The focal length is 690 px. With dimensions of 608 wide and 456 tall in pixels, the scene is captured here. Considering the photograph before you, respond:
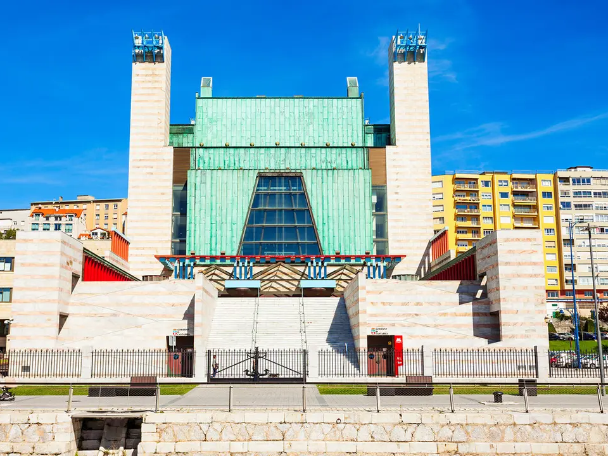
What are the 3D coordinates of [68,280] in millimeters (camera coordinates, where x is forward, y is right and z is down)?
(47836, -16527, 3703)

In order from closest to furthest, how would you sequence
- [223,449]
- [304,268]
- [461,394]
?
[223,449] < [461,394] < [304,268]

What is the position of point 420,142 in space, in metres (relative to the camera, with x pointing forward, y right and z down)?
(78.21, 13.08, -9.60)

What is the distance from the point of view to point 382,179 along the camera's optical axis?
257ft

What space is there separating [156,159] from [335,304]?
104 feet

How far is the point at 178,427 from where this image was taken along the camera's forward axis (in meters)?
21.8

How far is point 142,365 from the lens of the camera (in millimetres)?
40651

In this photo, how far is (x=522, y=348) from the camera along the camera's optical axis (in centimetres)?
3939

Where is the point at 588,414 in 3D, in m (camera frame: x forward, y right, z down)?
(22.29, 9.04, 5.94)

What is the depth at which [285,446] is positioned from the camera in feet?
71.2

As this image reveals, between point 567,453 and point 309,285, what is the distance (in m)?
43.4

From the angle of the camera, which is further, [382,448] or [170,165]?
[170,165]

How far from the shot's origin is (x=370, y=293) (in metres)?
49.1

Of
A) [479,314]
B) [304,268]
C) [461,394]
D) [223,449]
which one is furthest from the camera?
[304,268]

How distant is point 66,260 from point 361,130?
136ft

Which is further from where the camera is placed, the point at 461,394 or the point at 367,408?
the point at 461,394

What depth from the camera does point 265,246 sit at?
7334cm

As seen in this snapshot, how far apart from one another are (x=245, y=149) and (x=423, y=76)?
22041 millimetres

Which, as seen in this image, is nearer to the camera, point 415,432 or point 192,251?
point 415,432

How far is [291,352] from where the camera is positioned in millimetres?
37309

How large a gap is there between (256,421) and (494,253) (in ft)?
94.2

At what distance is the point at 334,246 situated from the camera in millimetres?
74455

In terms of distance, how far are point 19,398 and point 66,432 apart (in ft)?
24.3
